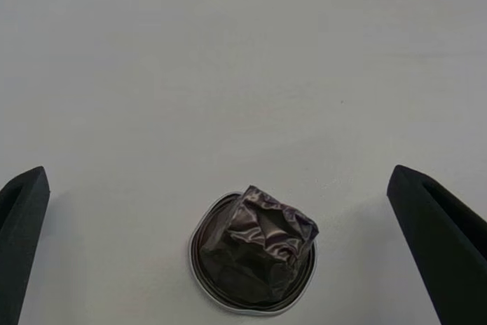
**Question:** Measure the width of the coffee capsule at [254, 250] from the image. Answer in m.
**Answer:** 0.03 m wide.

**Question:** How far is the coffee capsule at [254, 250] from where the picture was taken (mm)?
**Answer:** About 106 mm from the camera.

